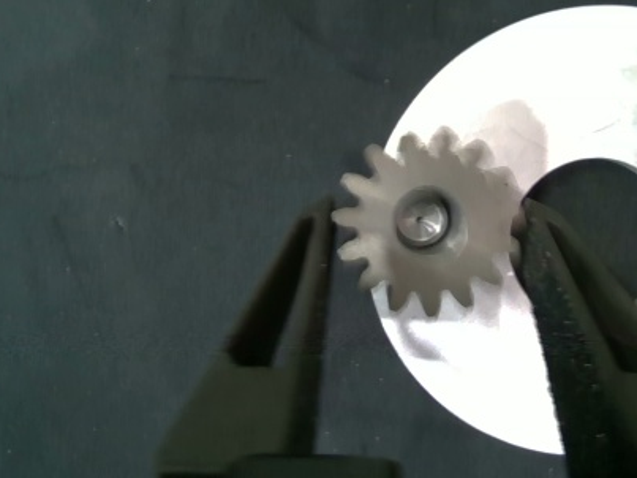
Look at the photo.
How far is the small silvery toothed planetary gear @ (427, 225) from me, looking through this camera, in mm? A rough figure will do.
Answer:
about 117 mm
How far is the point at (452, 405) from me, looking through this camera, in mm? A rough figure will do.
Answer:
about 161 mm
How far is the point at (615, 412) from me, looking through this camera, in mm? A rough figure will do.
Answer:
about 68 mm
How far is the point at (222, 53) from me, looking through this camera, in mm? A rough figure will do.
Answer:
about 163 mm
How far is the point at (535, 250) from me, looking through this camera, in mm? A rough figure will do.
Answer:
about 105 mm
